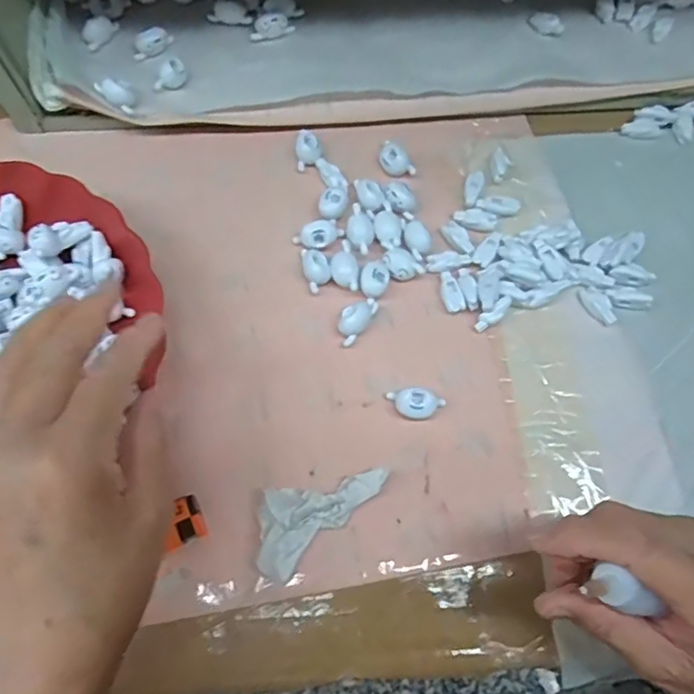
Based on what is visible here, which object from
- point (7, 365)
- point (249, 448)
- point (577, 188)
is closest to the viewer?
point (7, 365)

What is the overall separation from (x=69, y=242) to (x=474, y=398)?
266 mm

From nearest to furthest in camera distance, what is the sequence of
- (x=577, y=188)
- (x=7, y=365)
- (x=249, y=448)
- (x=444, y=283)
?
(x=7, y=365)
(x=249, y=448)
(x=444, y=283)
(x=577, y=188)

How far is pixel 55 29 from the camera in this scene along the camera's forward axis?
1.327ft

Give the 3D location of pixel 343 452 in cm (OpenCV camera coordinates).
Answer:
(-0.2, 6.1, 32.5)

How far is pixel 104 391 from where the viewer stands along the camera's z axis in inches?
8.44

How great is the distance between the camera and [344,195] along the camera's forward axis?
14.94 inches

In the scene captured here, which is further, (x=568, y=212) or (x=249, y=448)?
(x=568, y=212)

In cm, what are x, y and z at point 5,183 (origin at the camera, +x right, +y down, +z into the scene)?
(-21.4, -10.2, 34.9)

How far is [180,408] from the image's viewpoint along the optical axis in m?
0.335

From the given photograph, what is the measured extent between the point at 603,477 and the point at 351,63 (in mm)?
336

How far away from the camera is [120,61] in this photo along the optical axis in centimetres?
41.1

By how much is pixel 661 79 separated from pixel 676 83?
12 millimetres

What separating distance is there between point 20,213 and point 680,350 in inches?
17.02

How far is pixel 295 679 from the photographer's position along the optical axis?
11.21 inches

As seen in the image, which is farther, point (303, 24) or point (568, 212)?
point (303, 24)

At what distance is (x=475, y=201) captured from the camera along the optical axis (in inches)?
15.15

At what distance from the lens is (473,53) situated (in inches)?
16.78

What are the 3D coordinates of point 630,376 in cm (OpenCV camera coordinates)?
(17.7, 1.8, 34.8)

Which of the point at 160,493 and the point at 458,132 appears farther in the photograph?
the point at 458,132

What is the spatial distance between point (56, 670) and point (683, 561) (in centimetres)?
23.6

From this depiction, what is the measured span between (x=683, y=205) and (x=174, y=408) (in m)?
0.378

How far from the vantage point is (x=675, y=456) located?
328 millimetres
